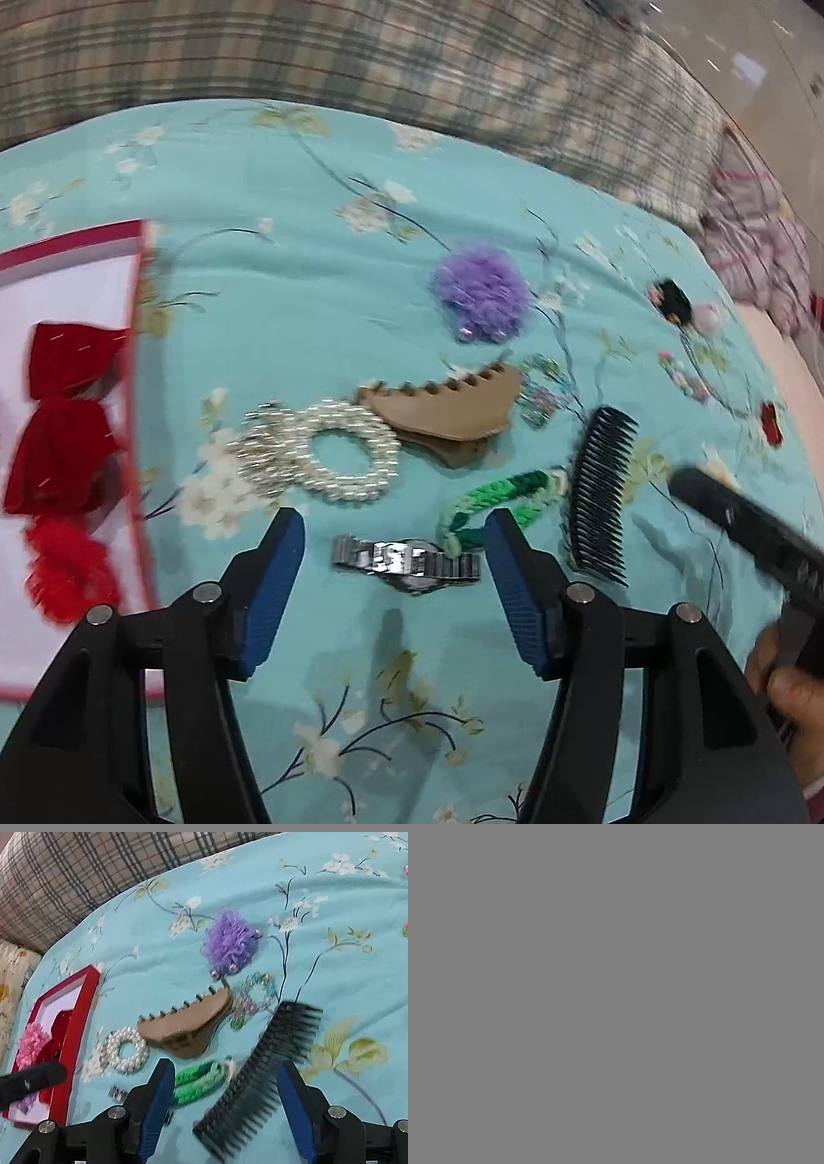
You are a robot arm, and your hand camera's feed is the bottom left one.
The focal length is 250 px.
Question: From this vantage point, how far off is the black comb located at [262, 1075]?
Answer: 7.0 inches

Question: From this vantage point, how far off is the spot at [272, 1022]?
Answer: 7.7 inches

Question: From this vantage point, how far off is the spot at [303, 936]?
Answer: 9.5 inches

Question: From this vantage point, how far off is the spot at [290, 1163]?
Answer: 4.7 inches

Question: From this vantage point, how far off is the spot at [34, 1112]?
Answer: 12.1 inches

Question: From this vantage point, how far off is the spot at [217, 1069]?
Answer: 8.0 inches

